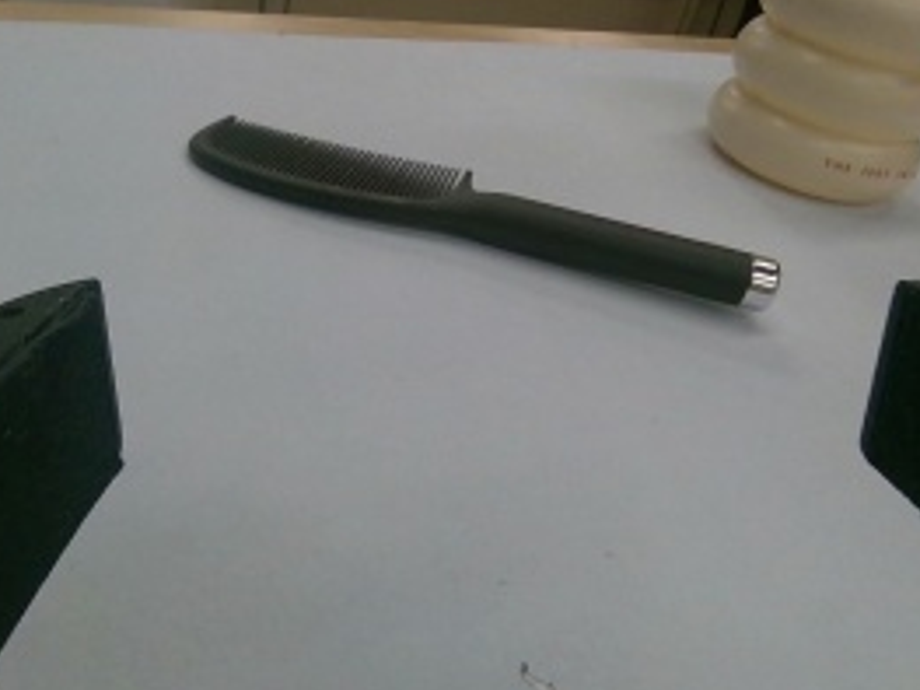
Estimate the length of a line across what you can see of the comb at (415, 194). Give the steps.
Physical span ≈ 21.8 cm
Opposite edges: (190, 140), (779, 281)
Span in pixels = sqrt((779 - 190)^2 + (281 - 140)^2) = 606 px
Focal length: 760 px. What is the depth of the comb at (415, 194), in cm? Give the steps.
Distance from the camera = focal length * physical span / span in pixels = 760 * 21.8 / 606 = 27.3 cm
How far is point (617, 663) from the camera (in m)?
0.153
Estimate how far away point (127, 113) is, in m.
0.312
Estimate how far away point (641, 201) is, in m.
0.332
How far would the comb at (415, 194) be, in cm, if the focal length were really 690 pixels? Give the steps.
Distance from the camera = focal length * physical span / span in pixels = 690 * 21.8 / 606 = 24.8 cm
